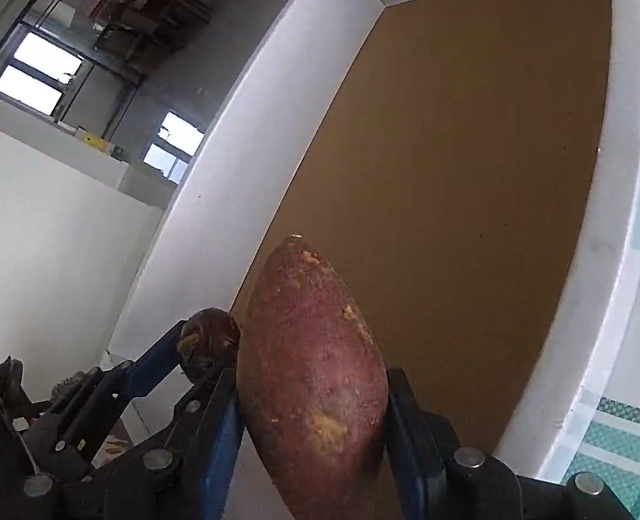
**Question:** Does the camera see the point at <168, 0> at a greater distance than the point at <532, 502>?
**Answer:** yes

**Question:** Range to the point at <222, 6>? Round it. Say it as you would aloud.
**Answer:** three hundred fifty-one centimetres

**Question:** Let me check the distance from the point at <368, 372> to the point at <222, 6>. Round it. Say it as you would aloud.
**Answer:** four hundred forty centimetres

**Question:** Which sits closer to the camera, the point at <580, 59> or the point at <530, 391>, in this frame?
**Answer:** the point at <530, 391>

**Question:** Which is the closer of the two, the point at <368, 372> or the point at <444, 364>?
**Answer:** the point at <368, 372>

**Question:** In three-dimensional space, how far apart are the point at <444, 364> and the point at <168, 0>? Round it. Say it as you would aloud.
**Answer:** four hundred thirty-three centimetres

